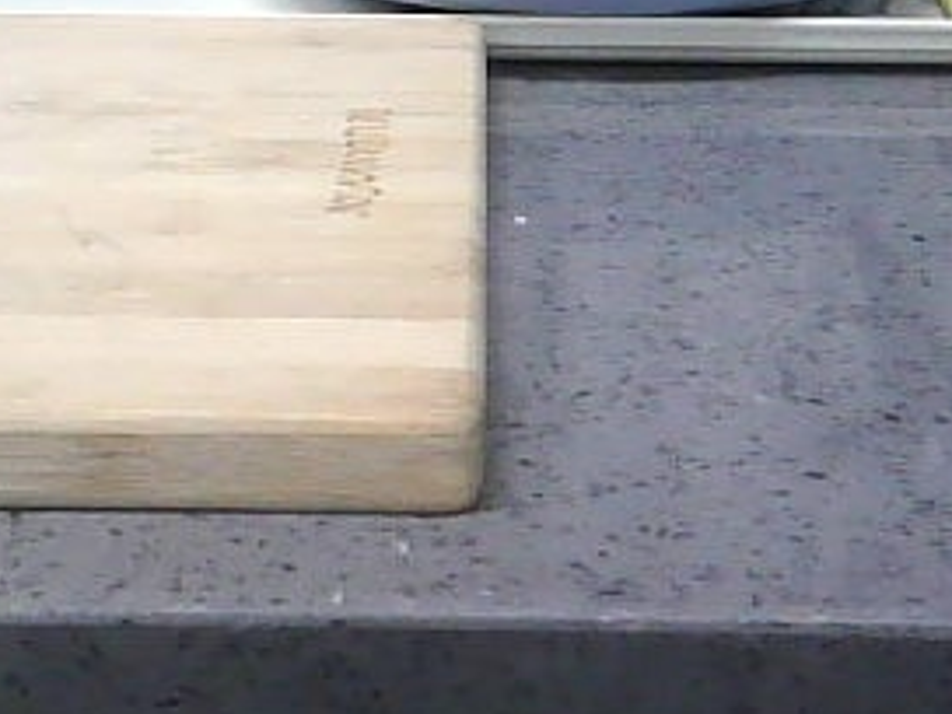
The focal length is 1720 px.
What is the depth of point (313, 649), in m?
0.245
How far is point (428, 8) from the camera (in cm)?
48.1
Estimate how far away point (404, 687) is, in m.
0.247
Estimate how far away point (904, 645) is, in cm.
24.3
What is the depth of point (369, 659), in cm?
24.5
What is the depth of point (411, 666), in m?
0.245
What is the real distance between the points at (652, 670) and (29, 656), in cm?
8.9
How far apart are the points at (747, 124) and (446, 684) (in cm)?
27.6
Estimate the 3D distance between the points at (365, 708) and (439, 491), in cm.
3.5
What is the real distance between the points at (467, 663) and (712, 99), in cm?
27.6
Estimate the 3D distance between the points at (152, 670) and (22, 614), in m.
0.020
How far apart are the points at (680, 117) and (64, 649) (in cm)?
28.9
